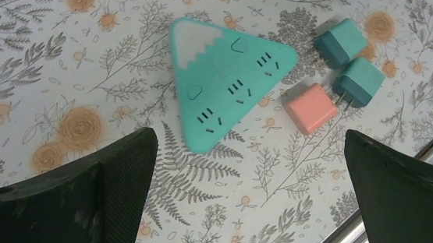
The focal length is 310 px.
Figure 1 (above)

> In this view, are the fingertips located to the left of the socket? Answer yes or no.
no
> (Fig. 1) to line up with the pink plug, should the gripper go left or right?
right
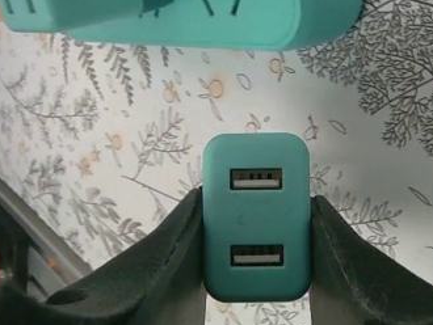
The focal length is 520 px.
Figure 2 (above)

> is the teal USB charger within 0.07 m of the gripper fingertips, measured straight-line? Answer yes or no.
yes
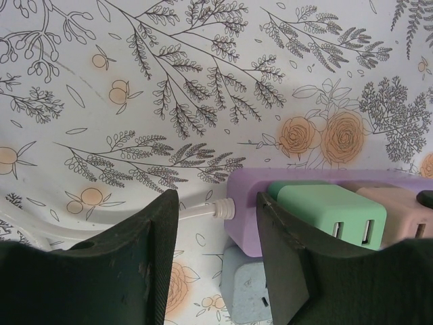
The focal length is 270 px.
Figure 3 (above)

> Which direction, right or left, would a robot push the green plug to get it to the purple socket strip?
left
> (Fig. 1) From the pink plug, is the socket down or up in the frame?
up
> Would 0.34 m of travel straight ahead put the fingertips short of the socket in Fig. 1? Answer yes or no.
no
